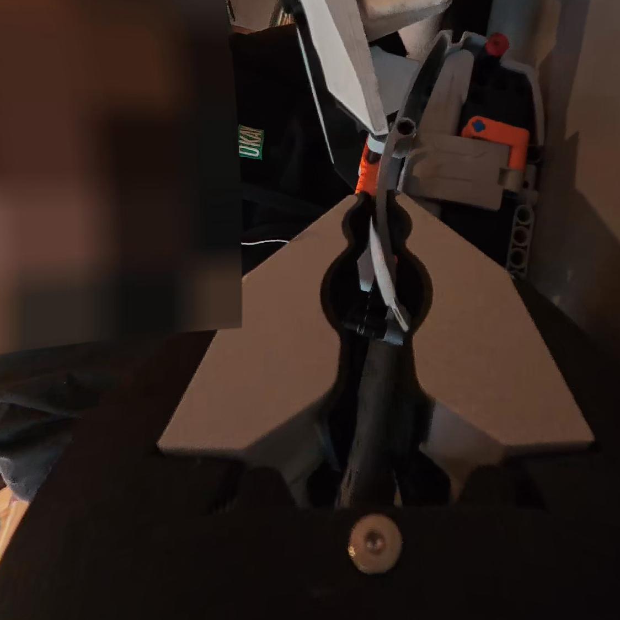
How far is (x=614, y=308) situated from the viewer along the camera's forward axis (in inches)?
3.71

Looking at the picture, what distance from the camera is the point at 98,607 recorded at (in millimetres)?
56

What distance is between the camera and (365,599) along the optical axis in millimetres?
52

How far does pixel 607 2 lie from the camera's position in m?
0.114

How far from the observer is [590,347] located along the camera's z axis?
75 millimetres

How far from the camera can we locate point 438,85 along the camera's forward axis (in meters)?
0.142

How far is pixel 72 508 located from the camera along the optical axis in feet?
0.226

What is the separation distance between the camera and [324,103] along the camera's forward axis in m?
0.201

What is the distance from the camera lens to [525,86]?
5.58 inches
